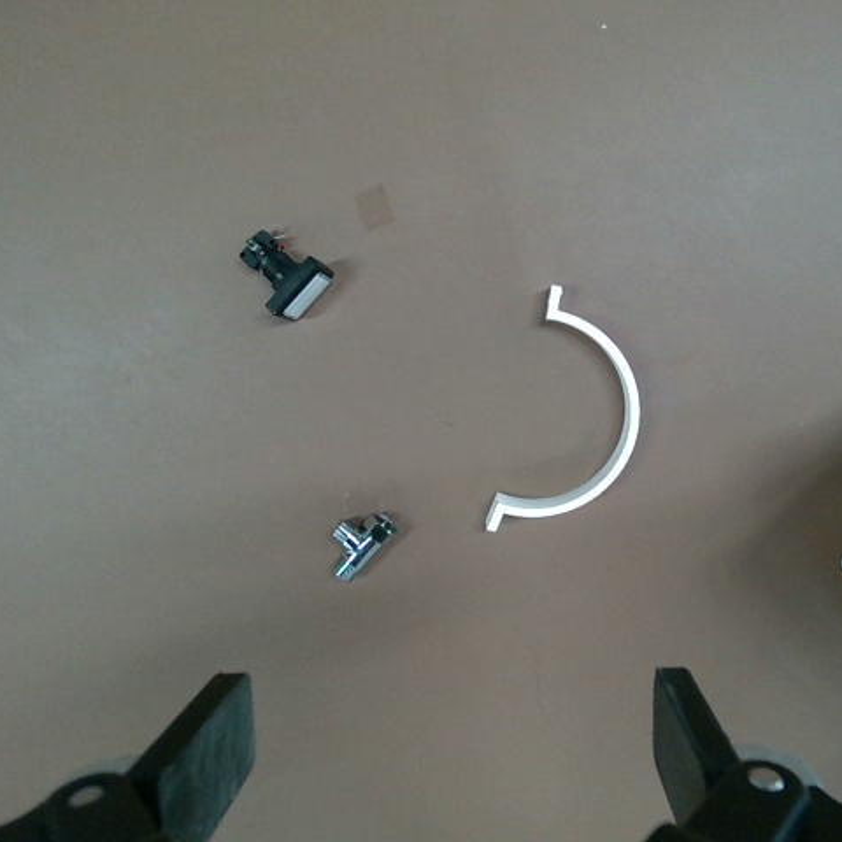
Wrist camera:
How distant is the white curved strip from the gripper fingertips (millimeters)? Return JSON. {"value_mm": 362}
